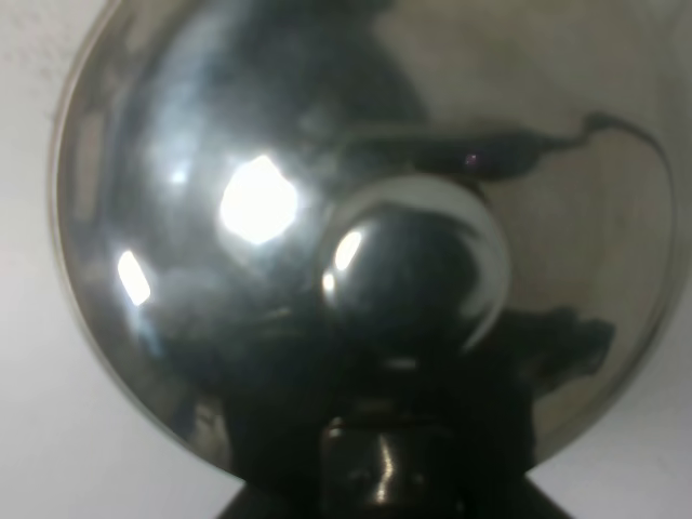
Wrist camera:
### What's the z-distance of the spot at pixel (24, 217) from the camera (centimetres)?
Somewhere near 18.9 centimetres.

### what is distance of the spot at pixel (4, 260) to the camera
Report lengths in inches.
I'd estimate 7.5 inches.

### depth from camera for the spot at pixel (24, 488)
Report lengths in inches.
The depth is 7.9 inches.

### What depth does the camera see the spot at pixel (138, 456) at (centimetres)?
I'd estimate 20.1 centimetres.

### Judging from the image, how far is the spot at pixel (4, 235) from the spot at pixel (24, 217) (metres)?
It's about 0.008 metres.

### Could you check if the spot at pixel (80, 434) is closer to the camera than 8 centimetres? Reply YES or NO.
NO

